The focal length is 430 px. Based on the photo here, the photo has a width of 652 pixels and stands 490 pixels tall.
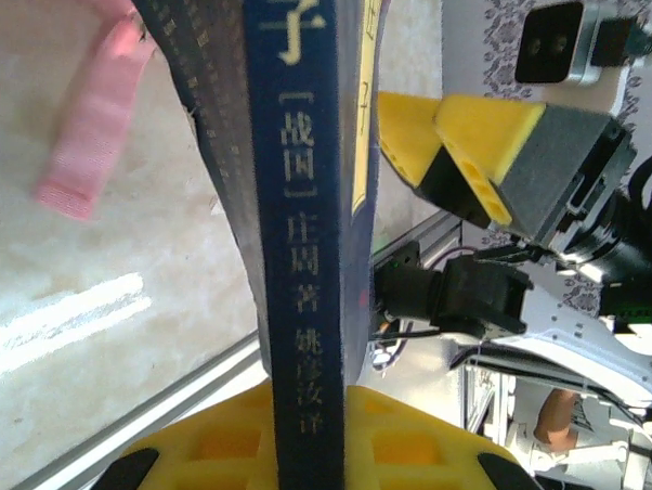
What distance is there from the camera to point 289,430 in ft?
0.180

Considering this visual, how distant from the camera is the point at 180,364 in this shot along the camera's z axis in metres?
0.273

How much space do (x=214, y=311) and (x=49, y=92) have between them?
6.44 inches

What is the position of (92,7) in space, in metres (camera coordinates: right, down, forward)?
(-0.117, -0.119, 0.209)

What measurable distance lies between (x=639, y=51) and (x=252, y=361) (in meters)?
0.306

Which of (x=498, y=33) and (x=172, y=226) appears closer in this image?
(x=172, y=226)

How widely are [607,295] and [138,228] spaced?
1.009ft

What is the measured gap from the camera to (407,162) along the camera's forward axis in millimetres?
267

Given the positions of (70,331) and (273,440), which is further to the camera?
(70,331)

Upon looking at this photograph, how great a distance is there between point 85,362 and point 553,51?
30.5 centimetres

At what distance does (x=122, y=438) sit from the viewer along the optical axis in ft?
0.790

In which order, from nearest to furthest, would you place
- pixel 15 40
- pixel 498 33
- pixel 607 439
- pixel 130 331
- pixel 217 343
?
pixel 15 40
pixel 130 331
pixel 217 343
pixel 498 33
pixel 607 439

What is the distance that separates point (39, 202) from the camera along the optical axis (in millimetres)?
196

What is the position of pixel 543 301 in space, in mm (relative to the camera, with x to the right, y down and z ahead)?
(213, 56, 421)

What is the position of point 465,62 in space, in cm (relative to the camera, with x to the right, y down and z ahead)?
(22.3, -29.3, 68.8)

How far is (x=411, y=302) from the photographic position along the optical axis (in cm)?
46.8

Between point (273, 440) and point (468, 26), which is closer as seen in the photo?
point (273, 440)

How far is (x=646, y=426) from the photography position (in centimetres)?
45.8

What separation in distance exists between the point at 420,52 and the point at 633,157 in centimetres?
40.5

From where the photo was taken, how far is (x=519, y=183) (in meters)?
0.177

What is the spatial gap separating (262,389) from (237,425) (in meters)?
0.014

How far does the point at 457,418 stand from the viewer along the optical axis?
0.860 m

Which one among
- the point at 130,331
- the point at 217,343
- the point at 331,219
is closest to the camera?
the point at 331,219
